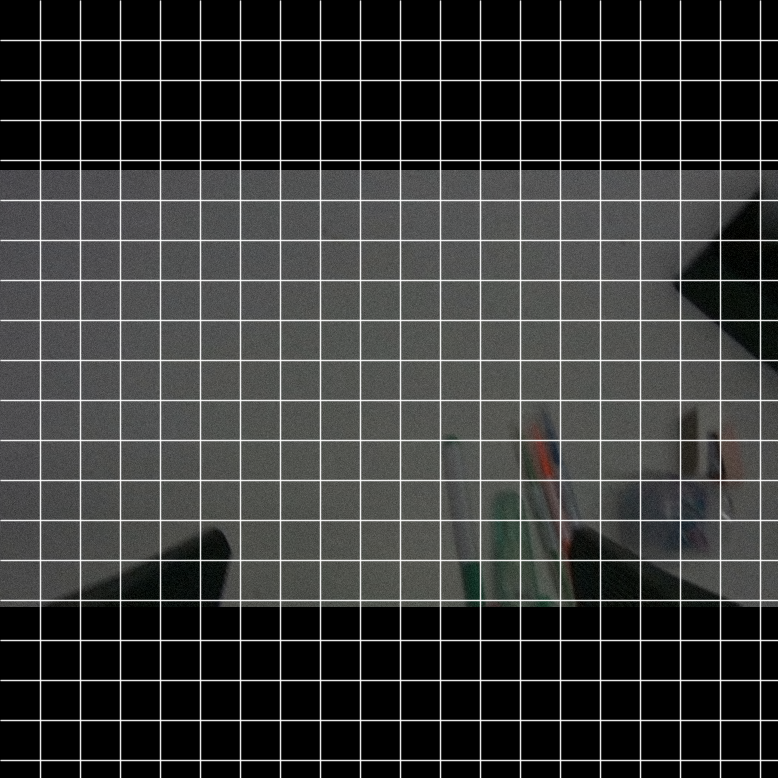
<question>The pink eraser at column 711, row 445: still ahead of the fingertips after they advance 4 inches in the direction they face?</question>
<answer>yes</answer>
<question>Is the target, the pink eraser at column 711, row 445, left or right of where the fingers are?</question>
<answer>right</answer>
